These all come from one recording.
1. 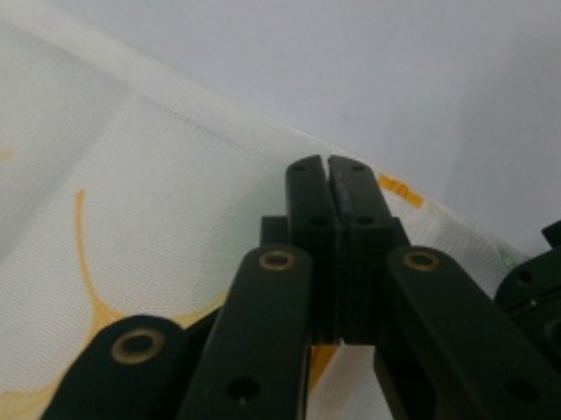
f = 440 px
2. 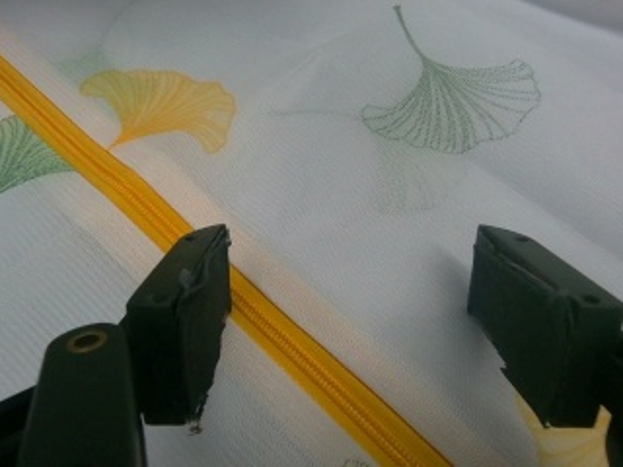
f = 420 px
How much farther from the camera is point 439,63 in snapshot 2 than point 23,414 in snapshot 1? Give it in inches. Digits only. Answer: 1.9
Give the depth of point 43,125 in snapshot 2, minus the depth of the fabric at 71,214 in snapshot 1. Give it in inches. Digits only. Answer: 1.2
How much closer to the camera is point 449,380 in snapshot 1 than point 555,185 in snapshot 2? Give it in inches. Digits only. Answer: 3.3
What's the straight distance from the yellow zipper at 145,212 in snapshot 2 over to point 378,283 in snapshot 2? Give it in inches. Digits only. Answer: 2.8
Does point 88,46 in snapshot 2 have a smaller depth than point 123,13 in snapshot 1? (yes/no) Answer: No
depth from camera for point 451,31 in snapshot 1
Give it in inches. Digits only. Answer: 5.7
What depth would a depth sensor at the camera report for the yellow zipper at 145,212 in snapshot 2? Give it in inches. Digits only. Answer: 5.0
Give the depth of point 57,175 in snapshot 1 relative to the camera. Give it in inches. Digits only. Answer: 4.5
